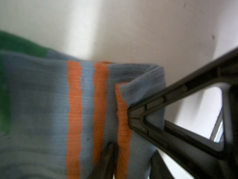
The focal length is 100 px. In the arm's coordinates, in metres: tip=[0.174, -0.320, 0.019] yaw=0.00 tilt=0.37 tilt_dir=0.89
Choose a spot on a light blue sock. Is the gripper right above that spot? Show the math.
Light blue sock: pixel (38, 102)
Spot straight below the gripper: (130, 149)
Gap right in the image ≈ -0.067 m
Gap up in the image ≈ 0.047 m
Image right, in the arm's axes = (cos(yaw), sin(yaw)) = (cos(0.00), sin(0.00)) = (1.000, 0.000)
Image up, in the arm's axes = (-sin(yaw), cos(yaw)) = (0.000, 1.000)
Move = gap right · image right + gap up · image up = -0.067 · (1.000, 0.000) + 0.047 · (0.000, 1.000) = (-0.067, 0.047) m
Target = tip + move = (0.174, -0.320) + (-0.067, 0.047) = (0.107, -0.273) m
Length of the move = √((-0.067)² + 0.047²) = 0.082 m
Lined up (within 0.02 m)? 0.082 ≥ 0.02, so no
